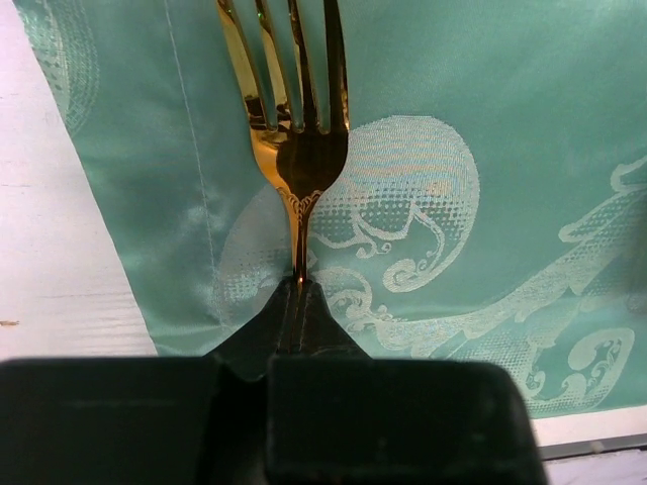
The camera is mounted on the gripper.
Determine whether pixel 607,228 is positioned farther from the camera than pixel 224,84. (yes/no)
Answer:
yes
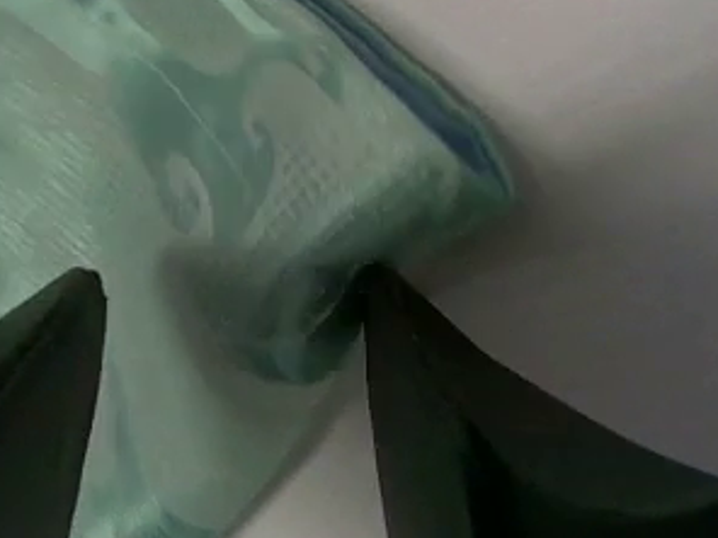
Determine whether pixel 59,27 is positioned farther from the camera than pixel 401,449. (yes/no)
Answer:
yes
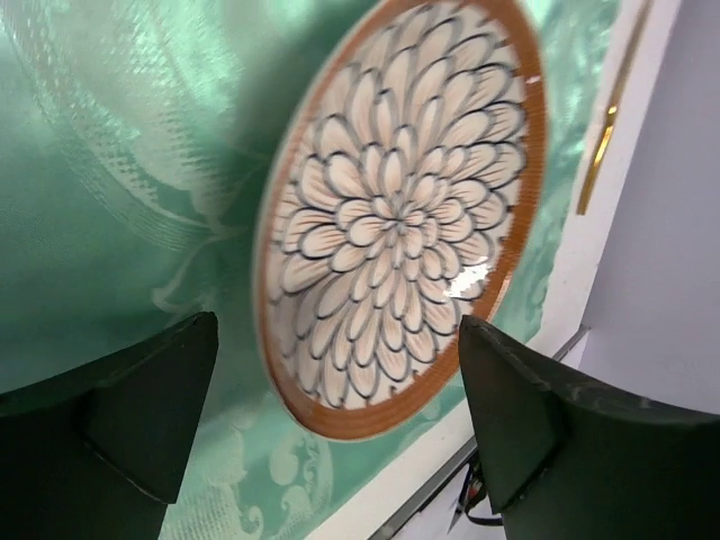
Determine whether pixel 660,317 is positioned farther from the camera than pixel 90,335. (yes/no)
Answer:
yes
